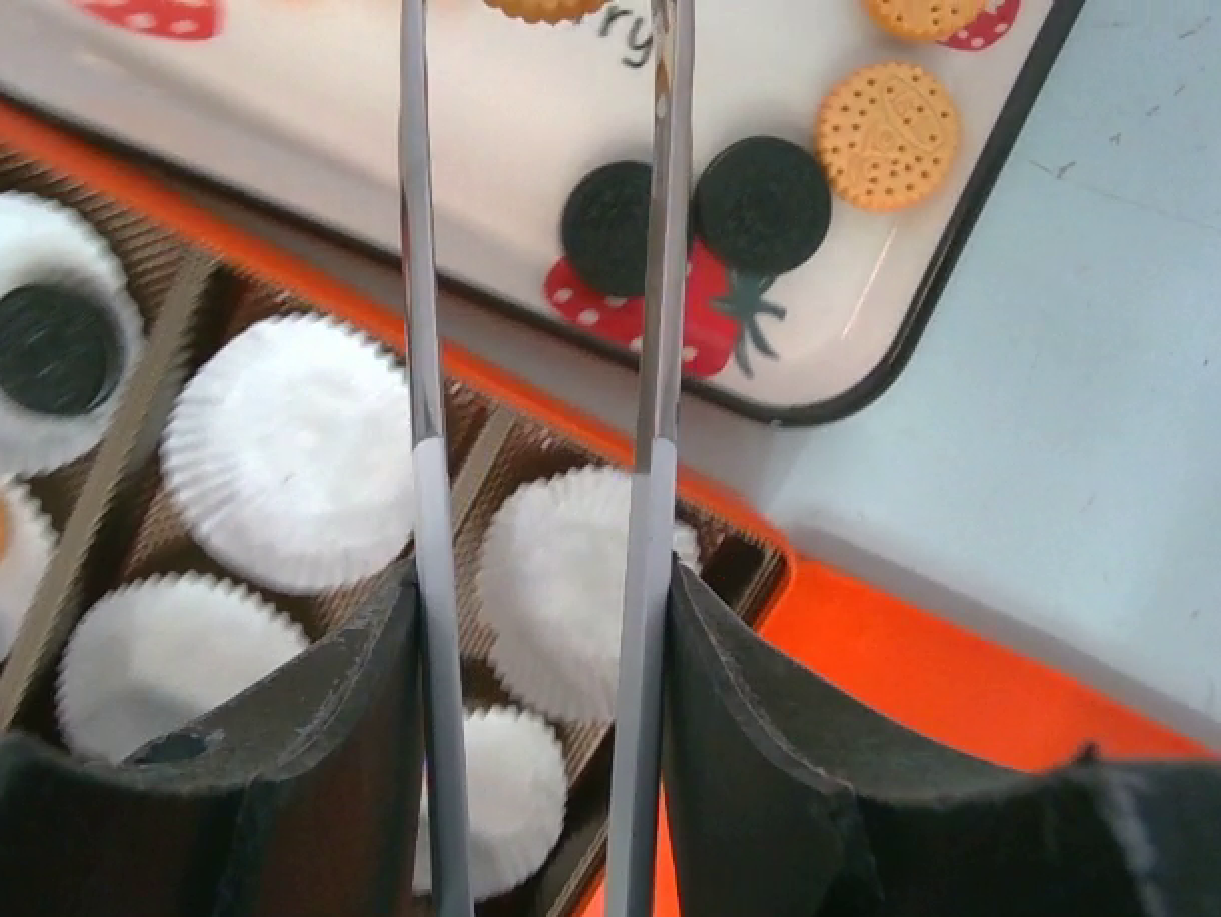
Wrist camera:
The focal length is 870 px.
How wide do my fingers need to spread to hold the golden cookie located at column 887, row 139? Tell me briefly. Answer: 4.7 centimetres
Which one is less deep in the scene, the shallow orange rectangular box or the black cookie located at column 763, row 191? Tell me briefly. Answer: Going with the black cookie.
Need depth of the strawberry tray from the camera. Tell me briefly. Answer: 29.0 centimetres from the camera.
In three-dimensional space, how far apart are the golden cookie located at column 887, row 139 and the black cookie located at column 763, row 191? Tell me briefly. Answer: I get 4.5 centimetres.
